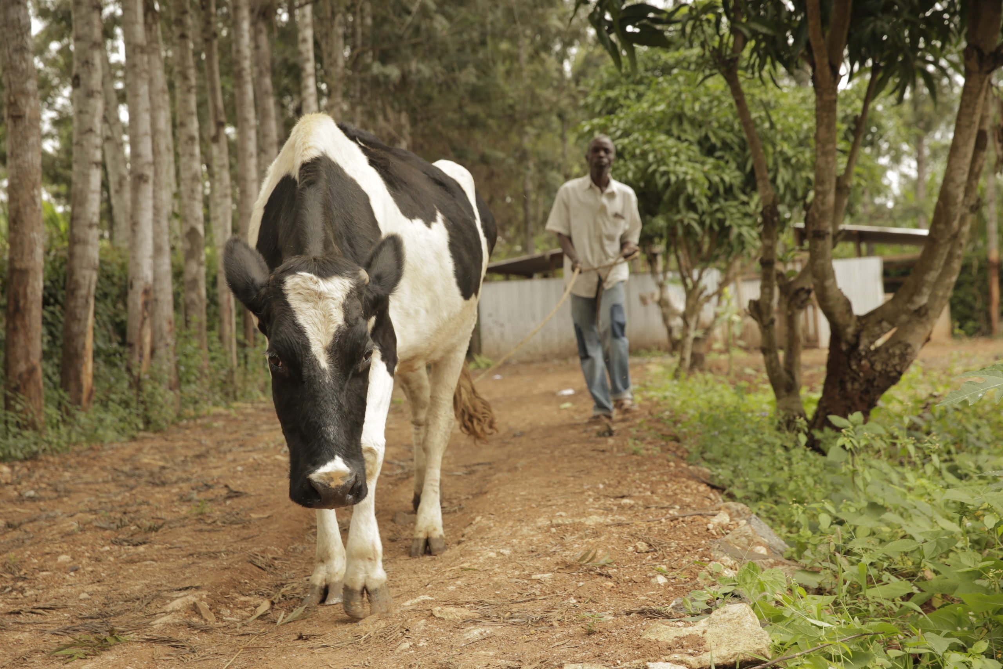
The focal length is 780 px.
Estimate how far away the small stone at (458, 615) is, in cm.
282.8
